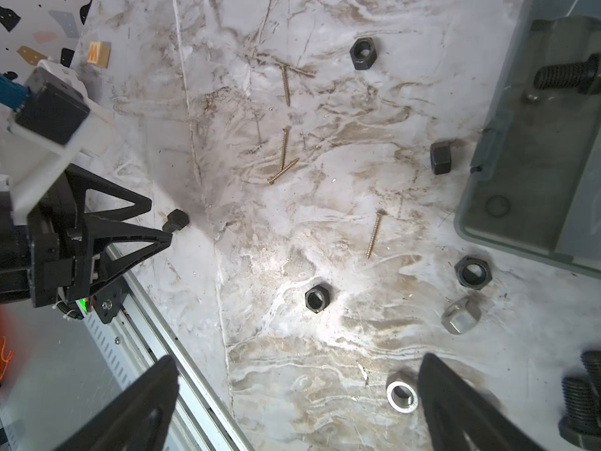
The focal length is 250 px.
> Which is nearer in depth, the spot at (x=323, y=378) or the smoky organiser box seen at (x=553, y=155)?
the smoky organiser box seen at (x=553, y=155)
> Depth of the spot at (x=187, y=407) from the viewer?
315 millimetres
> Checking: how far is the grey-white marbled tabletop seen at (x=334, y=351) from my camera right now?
239 millimetres
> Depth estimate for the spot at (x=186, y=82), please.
321 millimetres
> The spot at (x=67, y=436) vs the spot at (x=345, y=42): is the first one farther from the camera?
yes
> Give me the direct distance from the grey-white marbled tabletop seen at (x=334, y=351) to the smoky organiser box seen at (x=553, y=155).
221 millimetres
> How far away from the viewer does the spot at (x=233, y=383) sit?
286 millimetres
